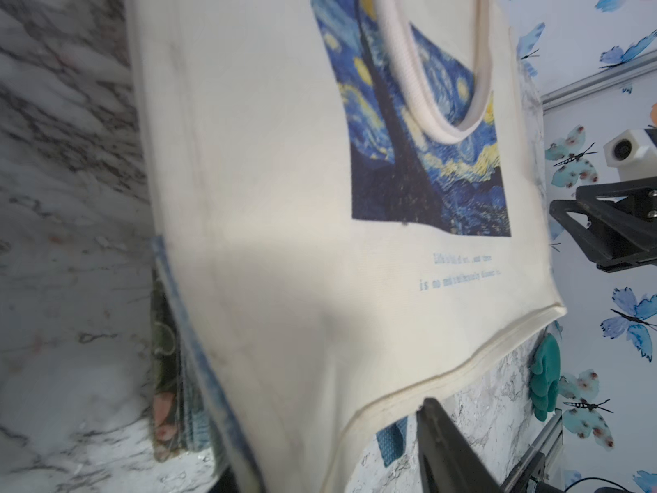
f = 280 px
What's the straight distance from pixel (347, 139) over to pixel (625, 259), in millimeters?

About 300 mm

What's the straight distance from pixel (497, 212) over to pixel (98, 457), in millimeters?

About 262 mm

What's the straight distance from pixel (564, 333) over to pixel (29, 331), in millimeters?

About 867 mm

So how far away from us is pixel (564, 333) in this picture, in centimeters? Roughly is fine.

About 62 cm

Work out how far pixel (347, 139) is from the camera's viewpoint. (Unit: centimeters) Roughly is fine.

About 11 cm

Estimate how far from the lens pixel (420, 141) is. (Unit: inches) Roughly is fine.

About 6 in

